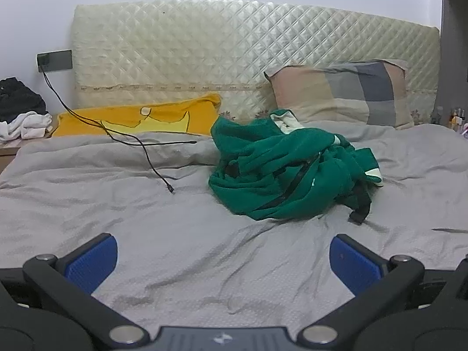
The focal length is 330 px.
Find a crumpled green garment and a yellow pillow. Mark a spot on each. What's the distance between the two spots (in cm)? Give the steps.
Crumpled green garment: at (286, 170), depth ≈ 72.3 cm
Yellow pillow: at (136, 119), depth ≈ 124.3 cm
Gap in the image plane ≈ 51.6 cm
Depth gap = 124.3 - 72.3 = 52.0 cm
Distance = √(gap in the image plane² + depth gap²) = √(51.6² + 52.0²) = 73.3 cm
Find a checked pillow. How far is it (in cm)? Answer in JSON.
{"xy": [343, 100], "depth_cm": 137.7}
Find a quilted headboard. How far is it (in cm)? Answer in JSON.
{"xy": [246, 48], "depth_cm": 142.9}
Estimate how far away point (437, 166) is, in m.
0.984
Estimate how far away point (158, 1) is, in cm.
131.3
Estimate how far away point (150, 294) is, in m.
0.476
